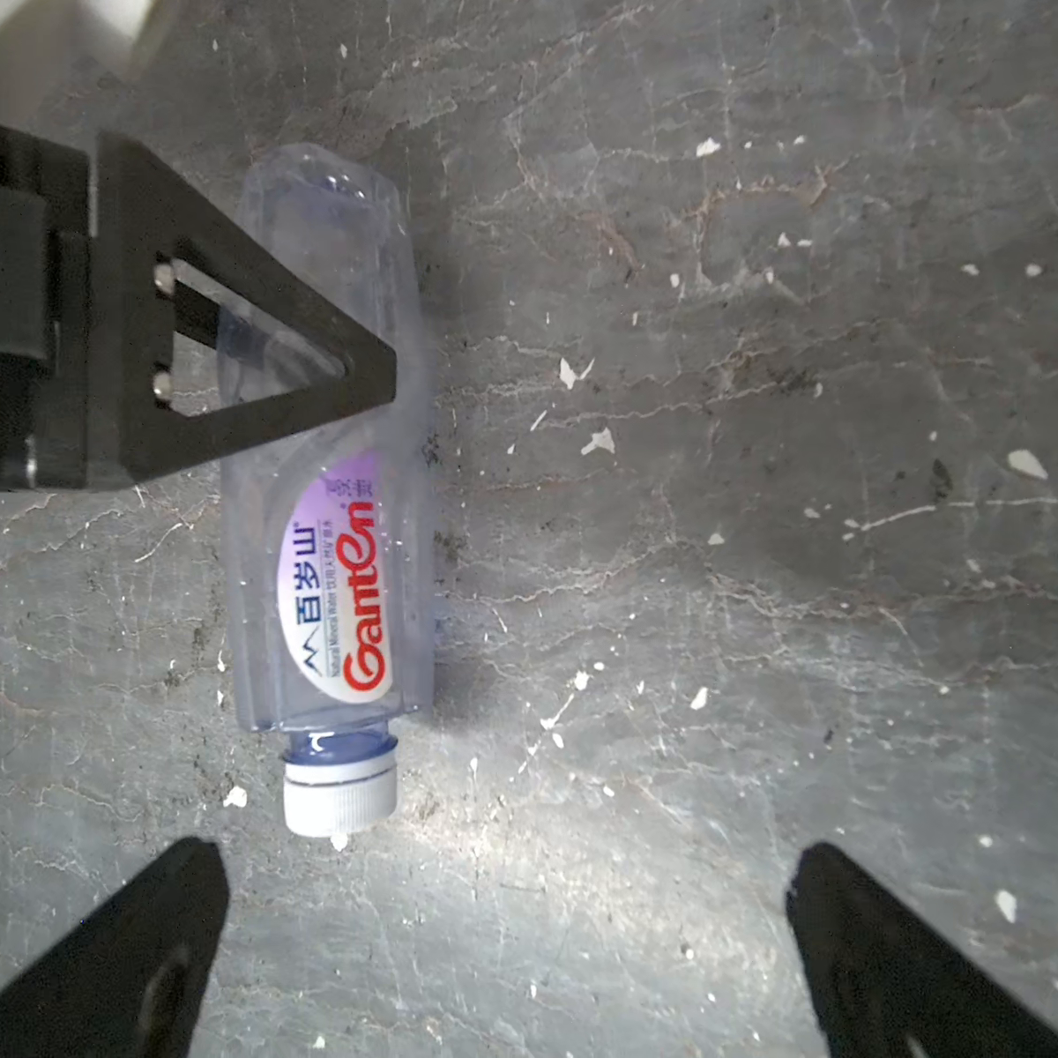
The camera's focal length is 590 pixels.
The camera's distance to the white cap at pixel (341,799) comes out to sixteen centimetres.
Based on the photo, the length of the white cap at pixel (341,799) is estimated at three centimetres.
Relative to the camera, the bottle sits at a depth of seventeen centimetres.
The white cap at pixel (341,799) measures two centimetres across.
